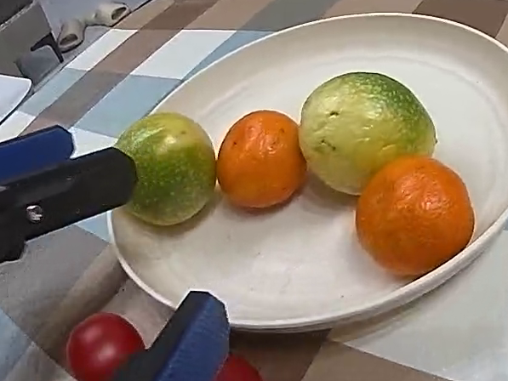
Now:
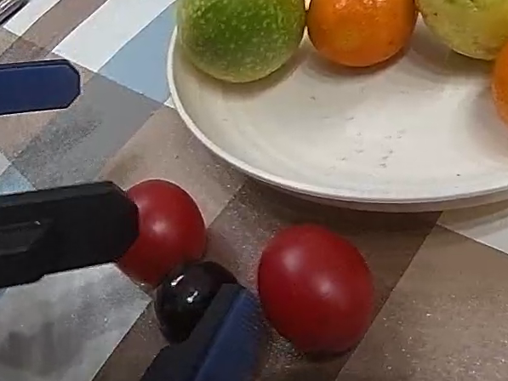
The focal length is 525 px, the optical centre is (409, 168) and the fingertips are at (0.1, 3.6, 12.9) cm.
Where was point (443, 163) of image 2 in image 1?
[330, 287]
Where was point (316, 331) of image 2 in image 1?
out of view
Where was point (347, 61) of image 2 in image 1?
[251, 204]
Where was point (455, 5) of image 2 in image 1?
[323, 154]
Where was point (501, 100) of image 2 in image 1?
[364, 235]
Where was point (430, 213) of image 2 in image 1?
[319, 332]
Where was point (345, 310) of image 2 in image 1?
out of view
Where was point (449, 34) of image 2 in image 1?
[325, 177]
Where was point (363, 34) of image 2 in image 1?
[259, 183]
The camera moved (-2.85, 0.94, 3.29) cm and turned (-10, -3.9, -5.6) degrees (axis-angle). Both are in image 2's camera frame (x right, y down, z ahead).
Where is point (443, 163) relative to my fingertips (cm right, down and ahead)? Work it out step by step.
Match in image 1: (330, 287)
Lens distortion: small
With the camera's turn undone = (330, 287) rotated by (10, 3.9, 5.6) degrees = (361, 187)
Disparity in x = 361 − 443 = -82 px
Pixels from centre = 361 − 409 = -48 px
Depth = (focal length × move right − pixels from centre × move ahead) / disparity = (525 × (-2.85) − (-48) × 3.29) / (-82) = (-1496.25 − (-157.92)) / (-82) = -1338.33 / (-82) = 16.3 cm
Right of the camera = (x − centre x) × depth / focal length = (443 − 409) × 16.3 / 525 = 1.1 cm
Down from the camera = (y − centre y) × depth / focal length = (163 − 168) × 16.3 / 525 = -0.2 cm
From the fingertips = (right, down, depth) − fingertips = (1.1, -0.2, 16.3) − (0.1, 3.6, 12.9) = (1.0, -3.8, 3.4) cm
Between the fingers? no
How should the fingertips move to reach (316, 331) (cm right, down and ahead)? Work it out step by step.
Match in image 1: out of view, so can't triangulate
Estimated depth ≈ 11.4 cm
Right of the camera ≈ -2.1 cm
Down from the camera ≈ 3.7 cm
From the fingertips = (right, down, depth) − fingertips = (-2.1, 3.7, 11.4) − (0.1, 3.6, 12.9) = (-2.2, 0.1, -1.5) cm
Between the fingers? maybe
